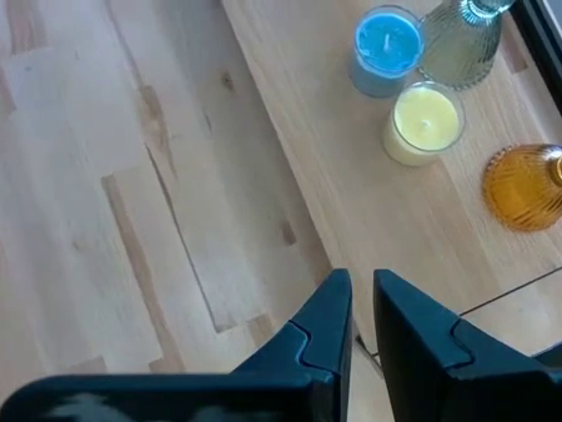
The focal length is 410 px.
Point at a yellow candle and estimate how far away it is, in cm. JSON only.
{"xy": [426, 117], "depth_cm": 27.9}
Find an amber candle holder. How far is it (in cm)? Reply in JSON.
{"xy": [540, 175], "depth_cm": 27.8}
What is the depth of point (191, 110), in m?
0.349
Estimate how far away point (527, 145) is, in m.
0.305
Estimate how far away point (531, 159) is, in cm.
28.6
